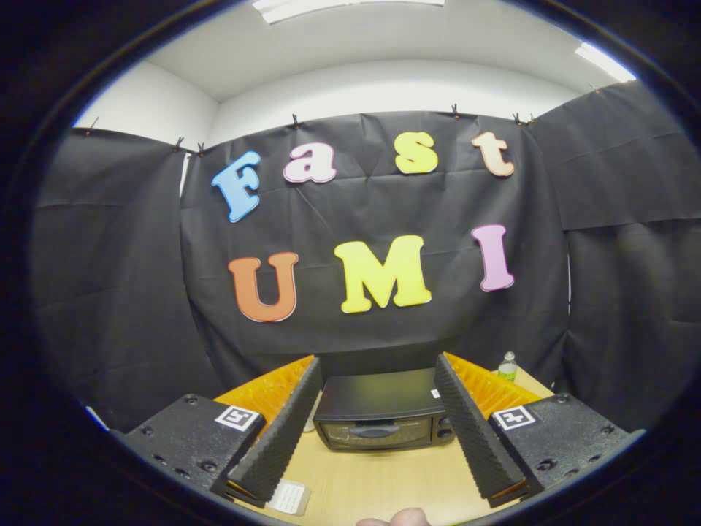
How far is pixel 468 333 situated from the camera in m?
0.818

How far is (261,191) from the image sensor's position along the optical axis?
973mm

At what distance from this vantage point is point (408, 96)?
41.05 inches

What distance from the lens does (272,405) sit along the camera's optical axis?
3.34 inches

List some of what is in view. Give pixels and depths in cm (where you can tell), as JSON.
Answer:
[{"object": "wooden table", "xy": [388, 482]}, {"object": "black toaster oven", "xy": [381, 413], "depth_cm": 41.7}, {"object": "plastic bottle", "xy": [507, 367], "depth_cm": 50.8}]

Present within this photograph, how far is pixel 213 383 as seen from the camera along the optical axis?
824 millimetres

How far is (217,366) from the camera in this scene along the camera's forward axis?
2.829ft

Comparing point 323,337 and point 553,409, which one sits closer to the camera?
point 553,409

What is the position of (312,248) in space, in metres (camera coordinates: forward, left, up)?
(0.924, 0.150, 0.067)

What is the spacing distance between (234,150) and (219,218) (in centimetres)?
43.3

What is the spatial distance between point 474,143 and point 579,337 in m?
1.226

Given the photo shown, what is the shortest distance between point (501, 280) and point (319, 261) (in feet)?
2.415

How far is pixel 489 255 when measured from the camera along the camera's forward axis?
0.851 meters

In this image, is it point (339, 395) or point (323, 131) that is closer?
point (339, 395)

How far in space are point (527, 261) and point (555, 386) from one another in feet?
2.704

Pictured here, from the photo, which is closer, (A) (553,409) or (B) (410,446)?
(A) (553,409)

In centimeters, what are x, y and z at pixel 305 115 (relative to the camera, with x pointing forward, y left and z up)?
(106.2, 27.7, 93.0)

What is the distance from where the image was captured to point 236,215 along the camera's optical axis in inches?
37.89
